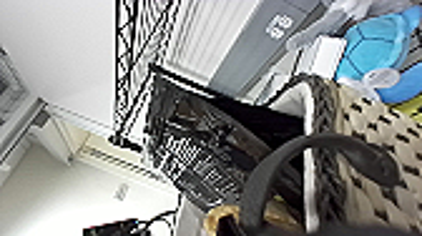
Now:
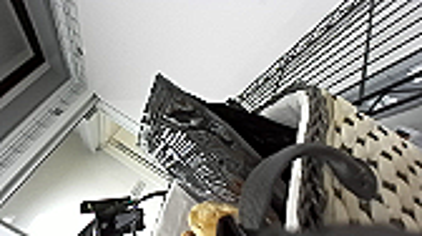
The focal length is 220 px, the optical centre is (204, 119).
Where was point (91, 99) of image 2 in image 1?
[37, 104]
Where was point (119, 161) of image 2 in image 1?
[98, 169]
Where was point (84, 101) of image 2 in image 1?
[28, 107]
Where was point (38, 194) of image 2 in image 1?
[16, 217]
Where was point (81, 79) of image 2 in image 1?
[19, 83]
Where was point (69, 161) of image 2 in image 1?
[43, 178]
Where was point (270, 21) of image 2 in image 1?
out of view
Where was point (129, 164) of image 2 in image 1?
[108, 169]
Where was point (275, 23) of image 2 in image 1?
out of view
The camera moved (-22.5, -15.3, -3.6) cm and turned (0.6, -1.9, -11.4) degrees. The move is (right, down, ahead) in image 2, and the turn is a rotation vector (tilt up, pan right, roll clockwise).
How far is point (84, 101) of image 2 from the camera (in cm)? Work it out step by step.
In image 1: (28, 107)
Lens distortion: small
Without the rotation = (28, 107) rotated by (-0.6, 1.9, 11.4) degrees = (45, 77)
Disparity in x = 45 - 84 = -39 px
Pixels from centre = 45 - 204 = -159 px
Depth = (focal length · move right - pixels from centre · move ahead) / disparity = (220 · (-22.5) - (-159) · (-3.6)) / (-39) = (-4950 - 572.4) / (-39) = -5522.4 / (-39) = 141.6 cm
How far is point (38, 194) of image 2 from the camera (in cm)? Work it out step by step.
In image 1: (16, 217)
Lens distortion: small
Without the rotation = (16, 217) rotated by (-0.6, 1.9, 11.4) degrees = (12, 179)
Disparity in x = 12 - 38 = -26 px
Pixels from centre = 12 - 204 = -192 px
Depth = (focal length · move right - pixels from centre · move ahead) / disparity = (220 · (-22.5) - (-192) · (-3.6)) / (-26) = (-4950 - 691.2) / (-26) = -5641.2 / (-26) = 217.0 cm
